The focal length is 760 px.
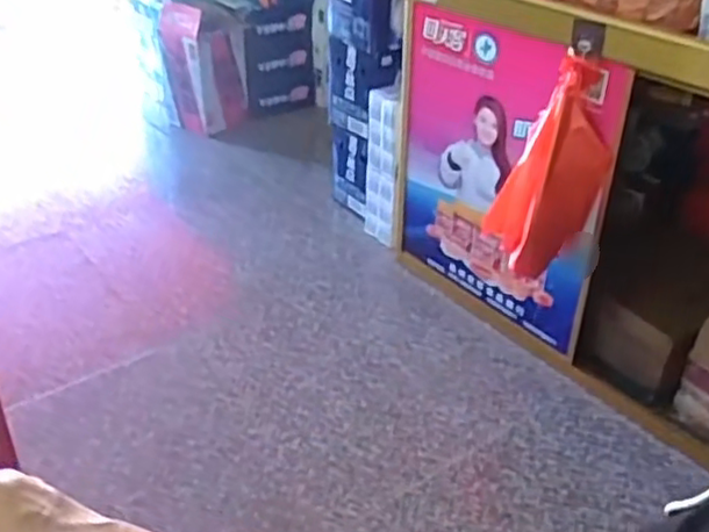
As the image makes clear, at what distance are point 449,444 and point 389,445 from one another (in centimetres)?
12.0

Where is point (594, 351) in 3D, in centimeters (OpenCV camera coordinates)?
(50.6, 18.0, 159.9)

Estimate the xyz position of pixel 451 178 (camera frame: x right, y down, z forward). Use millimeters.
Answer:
(228, -206, 1780)

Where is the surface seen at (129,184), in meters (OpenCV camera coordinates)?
(-0.758, -0.276, 2.556)

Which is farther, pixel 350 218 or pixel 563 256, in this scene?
pixel 350 218

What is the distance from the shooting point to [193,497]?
53.59 inches

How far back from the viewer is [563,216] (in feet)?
4.895

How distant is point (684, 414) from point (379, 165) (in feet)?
3.147

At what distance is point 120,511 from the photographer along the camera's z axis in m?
1.377

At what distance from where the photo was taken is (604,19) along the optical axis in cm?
131.3

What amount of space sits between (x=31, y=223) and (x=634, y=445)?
1744 millimetres

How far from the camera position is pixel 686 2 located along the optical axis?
4.121ft

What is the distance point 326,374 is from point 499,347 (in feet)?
1.370

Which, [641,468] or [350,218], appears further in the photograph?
[350,218]

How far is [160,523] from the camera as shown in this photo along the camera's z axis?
1.364 m

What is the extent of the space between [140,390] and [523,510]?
813mm

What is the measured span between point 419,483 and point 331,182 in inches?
48.06

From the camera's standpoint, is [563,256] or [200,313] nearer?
[563,256]

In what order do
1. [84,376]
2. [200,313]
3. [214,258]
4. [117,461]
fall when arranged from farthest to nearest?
[214,258] > [200,313] > [84,376] > [117,461]

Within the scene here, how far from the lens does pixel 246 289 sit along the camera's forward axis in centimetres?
197.2

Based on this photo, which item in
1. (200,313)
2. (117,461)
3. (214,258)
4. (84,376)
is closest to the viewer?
(117,461)

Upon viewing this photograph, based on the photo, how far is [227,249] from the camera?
2.166 m

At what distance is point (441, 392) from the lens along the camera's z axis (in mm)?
1626
